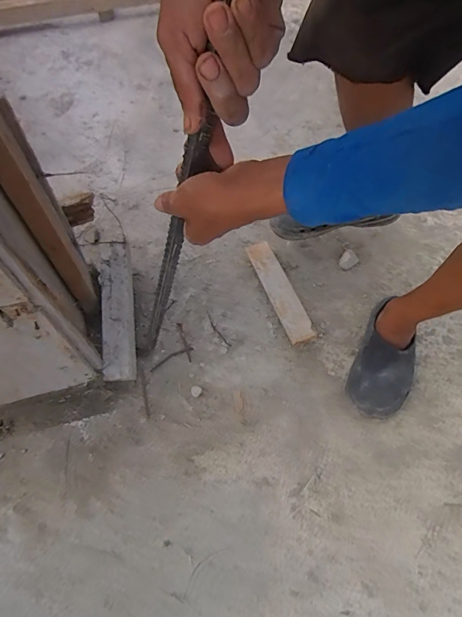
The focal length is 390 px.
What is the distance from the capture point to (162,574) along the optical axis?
0.629m

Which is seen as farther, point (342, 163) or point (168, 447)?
point (168, 447)

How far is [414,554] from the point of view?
64.0cm

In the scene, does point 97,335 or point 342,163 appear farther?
point 97,335

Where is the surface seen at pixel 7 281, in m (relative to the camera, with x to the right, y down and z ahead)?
(-0.263, -0.032, 0.466)

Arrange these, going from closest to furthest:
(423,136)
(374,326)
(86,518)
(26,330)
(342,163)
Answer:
1. (423,136)
2. (342,163)
3. (26,330)
4. (86,518)
5. (374,326)

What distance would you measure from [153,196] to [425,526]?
90.9 centimetres

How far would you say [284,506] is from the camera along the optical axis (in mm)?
678

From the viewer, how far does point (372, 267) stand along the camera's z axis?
0.924 metres

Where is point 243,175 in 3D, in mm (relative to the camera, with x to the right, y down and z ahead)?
(10, -107, 318)

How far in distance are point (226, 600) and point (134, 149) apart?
107.1cm

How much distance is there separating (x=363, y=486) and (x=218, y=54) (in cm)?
68.9

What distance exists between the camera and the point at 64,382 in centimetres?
73.2

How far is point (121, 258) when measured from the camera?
83.3 cm

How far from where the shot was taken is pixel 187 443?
0.731m

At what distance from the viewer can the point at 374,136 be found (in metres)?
0.252

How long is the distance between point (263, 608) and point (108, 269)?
2.163 feet

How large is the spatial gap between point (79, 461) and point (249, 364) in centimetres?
36.4

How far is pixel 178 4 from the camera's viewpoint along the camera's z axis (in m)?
0.248

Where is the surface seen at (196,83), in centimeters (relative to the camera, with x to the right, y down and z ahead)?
(-2.4, -15.8, 27.8)

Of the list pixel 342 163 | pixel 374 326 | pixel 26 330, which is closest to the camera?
pixel 342 163

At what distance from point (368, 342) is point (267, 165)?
21.77 inches
